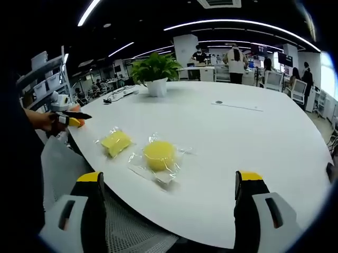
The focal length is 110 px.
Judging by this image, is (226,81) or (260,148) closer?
(260,148)

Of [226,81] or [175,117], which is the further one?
[226,81]

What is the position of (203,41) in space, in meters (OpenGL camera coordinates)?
(1.771, 4.476, -4.546)

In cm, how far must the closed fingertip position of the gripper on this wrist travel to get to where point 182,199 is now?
11.2

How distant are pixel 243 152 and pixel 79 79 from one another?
695.2cm

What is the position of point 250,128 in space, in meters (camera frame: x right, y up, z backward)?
(0.299, -0.013, -0.335)

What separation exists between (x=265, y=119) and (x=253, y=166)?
0.965ft

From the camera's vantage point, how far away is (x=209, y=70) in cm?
277.9

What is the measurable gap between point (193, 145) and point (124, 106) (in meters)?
0.667

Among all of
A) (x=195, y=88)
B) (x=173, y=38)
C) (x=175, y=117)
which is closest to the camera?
(x=175, y=117)

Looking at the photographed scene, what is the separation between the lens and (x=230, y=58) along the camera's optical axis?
2.028m

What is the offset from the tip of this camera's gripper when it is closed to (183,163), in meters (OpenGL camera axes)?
(0.023, -0.043, -0.144)

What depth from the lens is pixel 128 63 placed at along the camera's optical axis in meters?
5.167

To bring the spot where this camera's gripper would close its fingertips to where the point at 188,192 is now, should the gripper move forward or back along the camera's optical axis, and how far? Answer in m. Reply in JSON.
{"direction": "forward", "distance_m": 0.070}

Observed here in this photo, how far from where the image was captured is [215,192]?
0.604 ft

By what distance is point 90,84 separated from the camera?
473.6 cm

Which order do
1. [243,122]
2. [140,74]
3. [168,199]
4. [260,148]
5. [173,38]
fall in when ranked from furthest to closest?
[173,38] → [140,74] → [243,122] → [260,148] → [168,199]

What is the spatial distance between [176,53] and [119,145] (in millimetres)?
5795

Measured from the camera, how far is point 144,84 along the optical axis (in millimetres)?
765

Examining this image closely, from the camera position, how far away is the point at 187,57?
4.667 metres

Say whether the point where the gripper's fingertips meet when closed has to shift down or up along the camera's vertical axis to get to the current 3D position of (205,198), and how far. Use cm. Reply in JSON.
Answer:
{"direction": "down", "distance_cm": 9.2}

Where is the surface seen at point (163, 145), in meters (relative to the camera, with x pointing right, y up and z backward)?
(-0.015, -0.053, -0.285)

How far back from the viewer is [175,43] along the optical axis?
4529 mm

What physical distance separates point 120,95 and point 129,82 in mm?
4437

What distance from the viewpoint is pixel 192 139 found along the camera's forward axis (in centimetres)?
34.8

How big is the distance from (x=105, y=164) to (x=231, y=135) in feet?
1.383

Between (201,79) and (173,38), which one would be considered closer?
(201,79)
